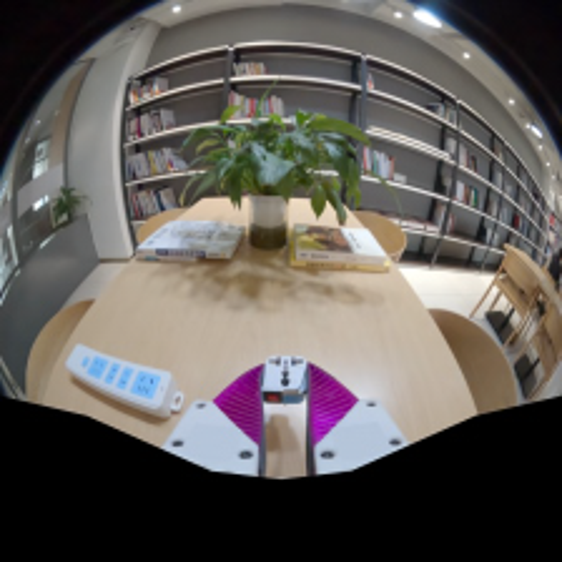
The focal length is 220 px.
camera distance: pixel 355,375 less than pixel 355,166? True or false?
true
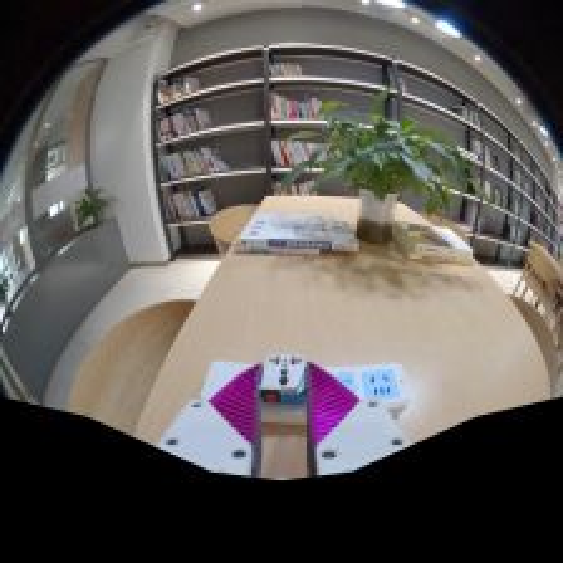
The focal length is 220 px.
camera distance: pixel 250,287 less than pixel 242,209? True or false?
true
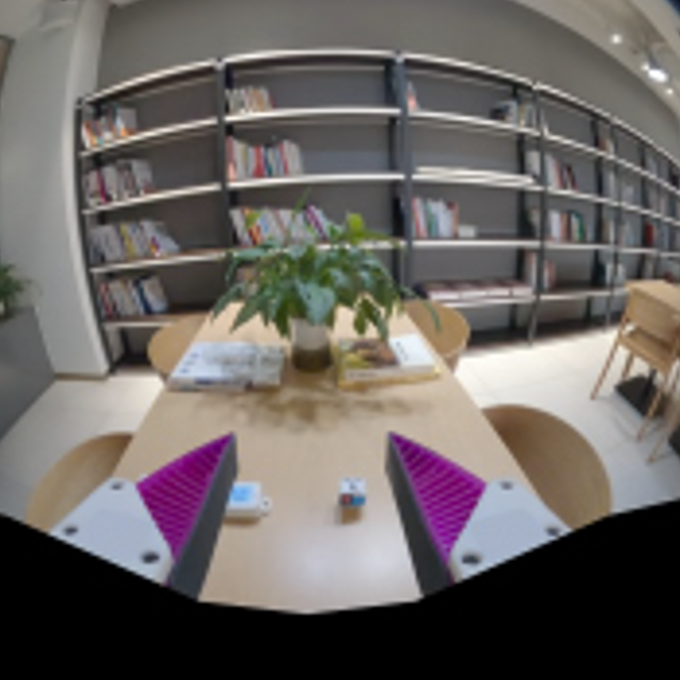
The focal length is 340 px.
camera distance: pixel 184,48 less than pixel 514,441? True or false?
false
